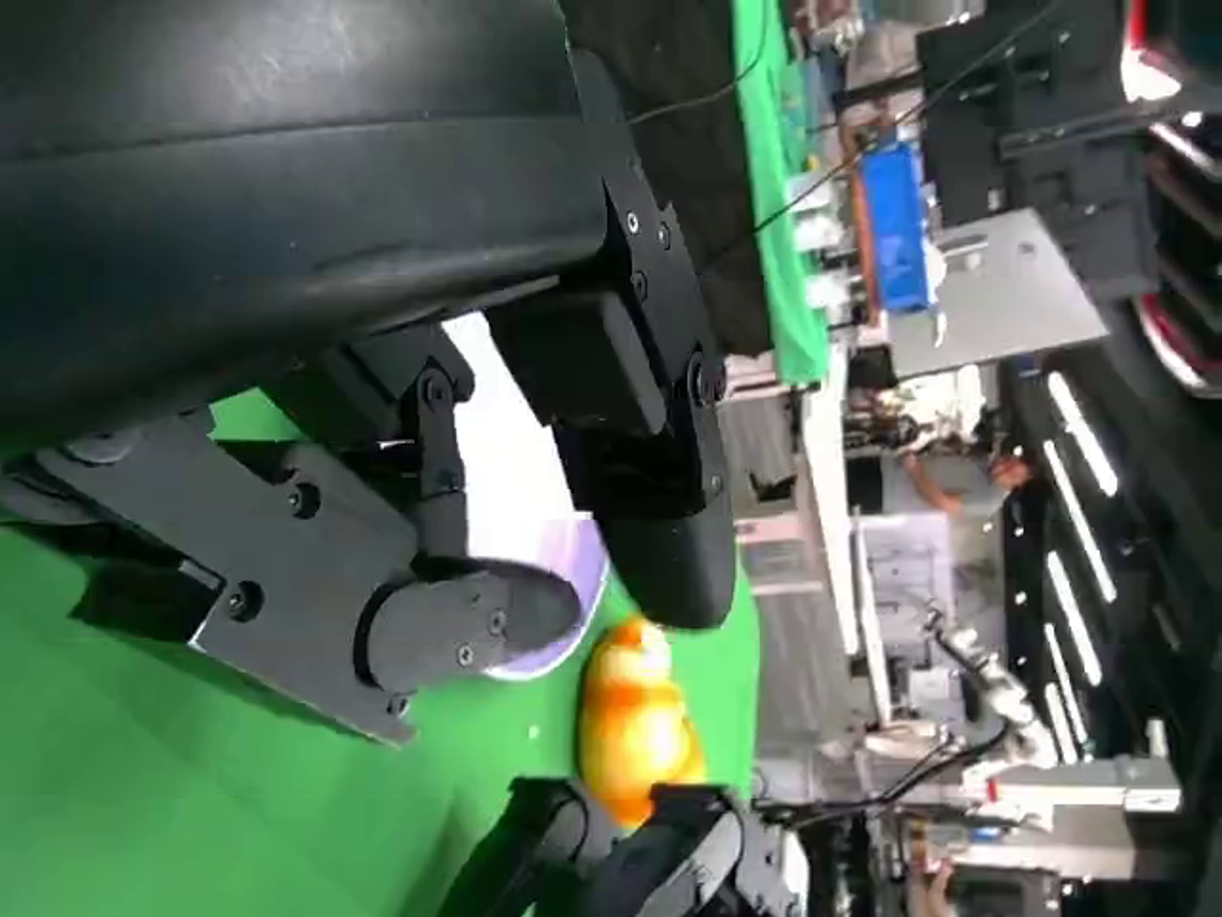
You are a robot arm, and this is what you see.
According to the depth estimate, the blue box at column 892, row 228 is 1.132 m from the camera.
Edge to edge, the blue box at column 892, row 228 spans 0.082 m.
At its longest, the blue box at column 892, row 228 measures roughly 0.252 m.
